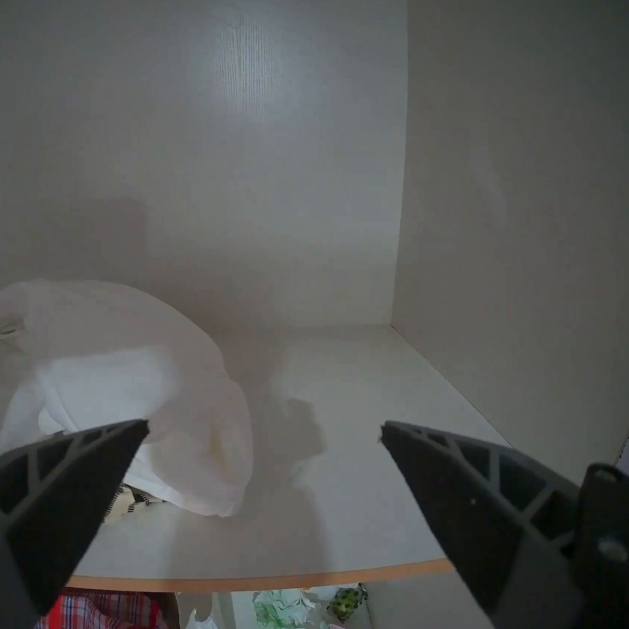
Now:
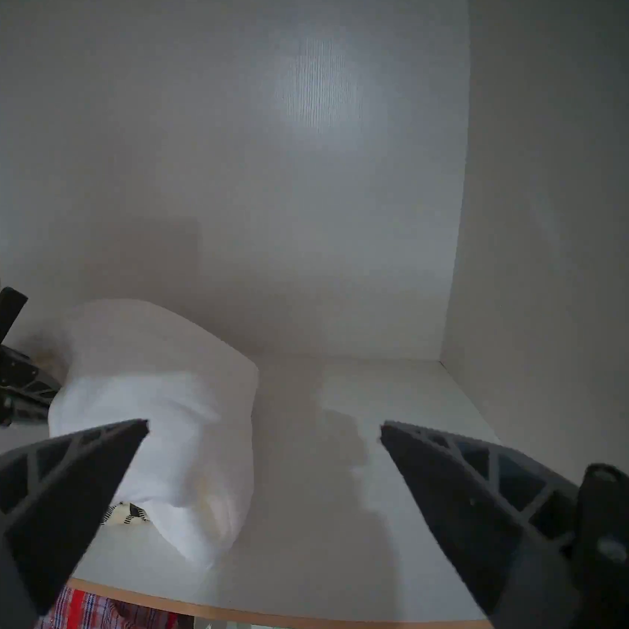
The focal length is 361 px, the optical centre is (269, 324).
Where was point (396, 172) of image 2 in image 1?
[338, 142]
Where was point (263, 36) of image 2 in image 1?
[200, 8]
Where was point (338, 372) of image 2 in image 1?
[296, 342]
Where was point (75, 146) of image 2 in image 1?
[5, 128]
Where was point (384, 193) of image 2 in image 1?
[329, 163]
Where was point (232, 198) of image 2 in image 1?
[175, 174]
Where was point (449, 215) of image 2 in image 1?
[391, 183]
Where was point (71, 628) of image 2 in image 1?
out of view
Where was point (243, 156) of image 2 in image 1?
[185, 130]
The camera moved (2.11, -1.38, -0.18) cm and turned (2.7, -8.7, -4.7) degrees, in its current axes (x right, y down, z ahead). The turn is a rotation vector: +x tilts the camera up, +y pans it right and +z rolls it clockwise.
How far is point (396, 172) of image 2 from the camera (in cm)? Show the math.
Same point in image 1: (338, 142)
Lens distortion: small
Corrected for the turn = (338, 142) rotated by (-2.7, 8.7, 4.7) degrees = (409, 164)
Disparity in x = 409 - 396 = 13 px
Pixels from centre = 409 - 269 = 140 px
Depth = (focal length * move right - pixels from centre * move ahead) / disparity = (361 * 2.11 - 140 * (-0.18)) / 13 = (761.71 - (-25.2)) / 13 = 786.91 / 13 = 60.5 cm
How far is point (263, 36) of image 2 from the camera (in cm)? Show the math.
Same point in image 1: (200, 8)
Lens distortion: too large to triangulate
Estimated depth ≈ 56.3 cm
